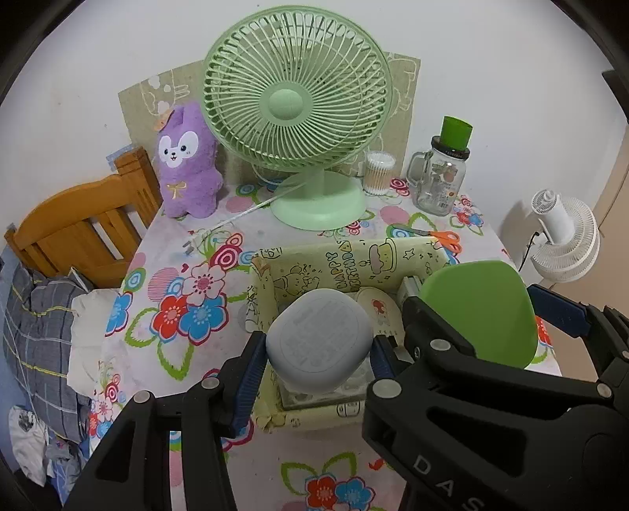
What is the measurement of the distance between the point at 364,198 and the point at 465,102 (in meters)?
0.335

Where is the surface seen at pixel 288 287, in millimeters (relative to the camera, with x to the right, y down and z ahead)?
(-31, 13, 258)

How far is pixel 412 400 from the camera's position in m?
0.052

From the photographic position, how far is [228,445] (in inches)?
7.56

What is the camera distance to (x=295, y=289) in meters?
0.262

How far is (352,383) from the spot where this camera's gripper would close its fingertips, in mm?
91

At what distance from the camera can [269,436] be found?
0.663 ft

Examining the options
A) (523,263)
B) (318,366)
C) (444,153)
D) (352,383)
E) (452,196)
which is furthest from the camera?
(523,263)

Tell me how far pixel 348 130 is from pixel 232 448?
354 mm

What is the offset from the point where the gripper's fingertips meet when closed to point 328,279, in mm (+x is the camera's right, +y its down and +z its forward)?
(12, -30, 125)

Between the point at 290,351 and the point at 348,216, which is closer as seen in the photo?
the point at 290,351

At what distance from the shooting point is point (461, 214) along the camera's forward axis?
42.2cm

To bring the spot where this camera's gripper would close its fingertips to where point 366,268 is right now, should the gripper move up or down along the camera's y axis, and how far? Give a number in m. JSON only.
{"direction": "up", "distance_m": 0.042}

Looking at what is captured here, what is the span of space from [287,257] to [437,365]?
0.599 ft

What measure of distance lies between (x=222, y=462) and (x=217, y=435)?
0.011 m

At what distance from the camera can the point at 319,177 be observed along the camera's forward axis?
37.6 centimetres

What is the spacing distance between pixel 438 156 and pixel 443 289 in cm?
32.7

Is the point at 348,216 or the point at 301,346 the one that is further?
the point at 348,216

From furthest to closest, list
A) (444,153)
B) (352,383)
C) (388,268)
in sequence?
(444,153) > (388,268) > (352,383)

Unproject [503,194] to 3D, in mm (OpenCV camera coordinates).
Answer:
(558, -242, 537)

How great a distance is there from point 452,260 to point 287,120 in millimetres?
312

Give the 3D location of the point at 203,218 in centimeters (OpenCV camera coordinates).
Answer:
(-21.2, -10.6, 40.9)

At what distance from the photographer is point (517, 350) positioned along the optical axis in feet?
0.347

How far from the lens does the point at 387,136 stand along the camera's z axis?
0.424m

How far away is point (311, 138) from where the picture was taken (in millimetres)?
228

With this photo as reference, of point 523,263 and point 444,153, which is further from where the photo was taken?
point 523,263

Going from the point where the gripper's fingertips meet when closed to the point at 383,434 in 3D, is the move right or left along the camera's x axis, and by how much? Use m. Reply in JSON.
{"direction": "right", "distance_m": 0.018}
